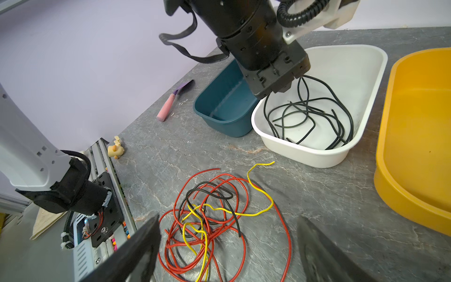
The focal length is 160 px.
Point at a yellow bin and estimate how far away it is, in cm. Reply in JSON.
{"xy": [412, 175], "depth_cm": 20.7}
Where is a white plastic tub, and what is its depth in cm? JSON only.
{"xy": [350, 67], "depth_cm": 32.4}
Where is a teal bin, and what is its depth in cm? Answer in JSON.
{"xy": [224, 105], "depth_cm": 44.7}
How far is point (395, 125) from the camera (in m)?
0.249
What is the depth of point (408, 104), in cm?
26.1
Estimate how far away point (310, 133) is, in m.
0.299
